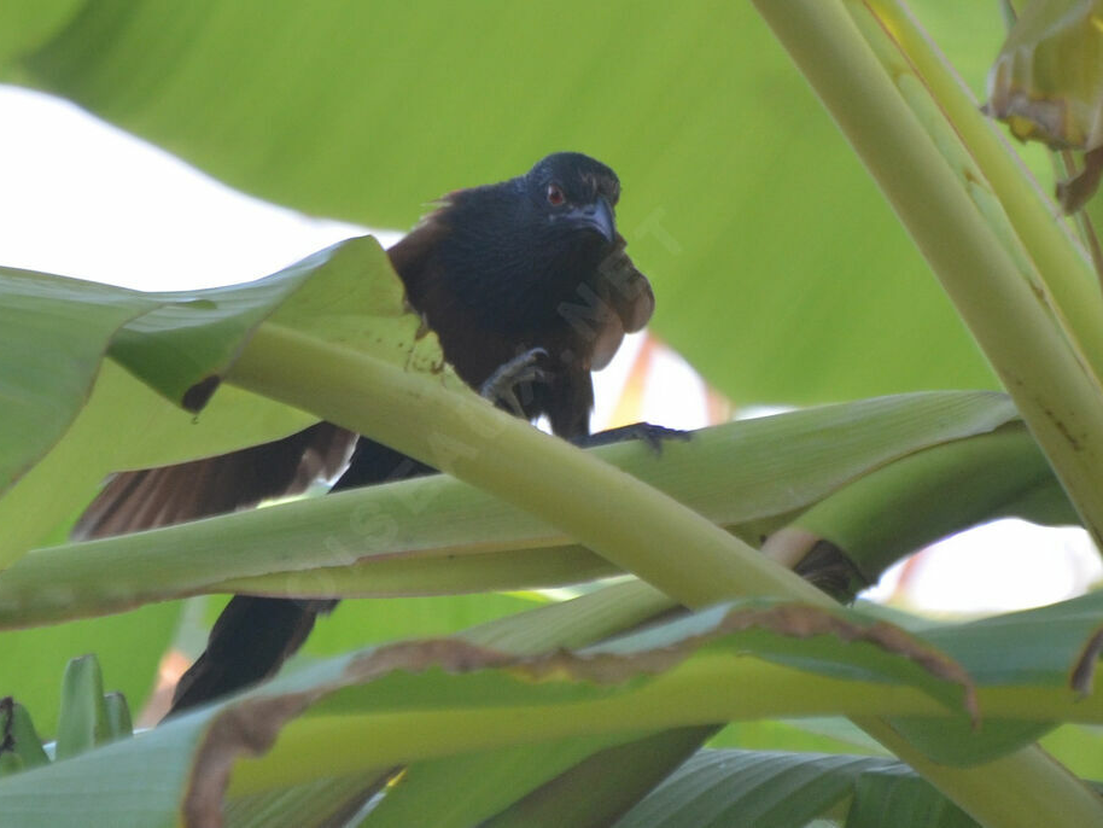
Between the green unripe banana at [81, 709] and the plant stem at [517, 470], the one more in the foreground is the plant stem.
